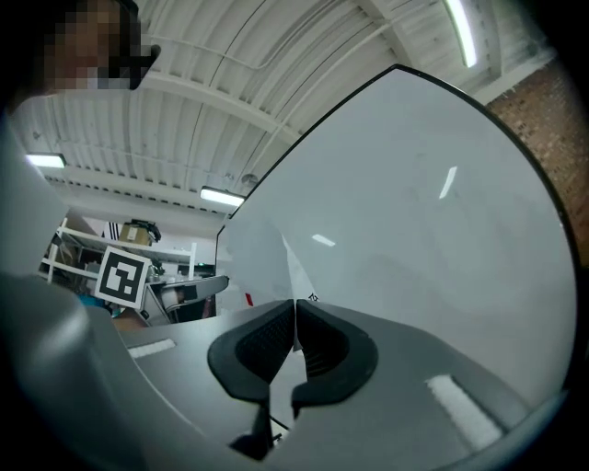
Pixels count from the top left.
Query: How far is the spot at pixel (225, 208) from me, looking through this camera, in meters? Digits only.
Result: 2.397
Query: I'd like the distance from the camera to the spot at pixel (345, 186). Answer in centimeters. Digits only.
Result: 25.2
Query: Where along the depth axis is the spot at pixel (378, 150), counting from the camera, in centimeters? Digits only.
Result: 20.9
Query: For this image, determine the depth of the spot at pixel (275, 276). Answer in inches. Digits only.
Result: 13.9
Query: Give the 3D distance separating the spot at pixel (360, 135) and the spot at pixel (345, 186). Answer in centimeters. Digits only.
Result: 12.2
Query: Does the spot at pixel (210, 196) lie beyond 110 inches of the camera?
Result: nope
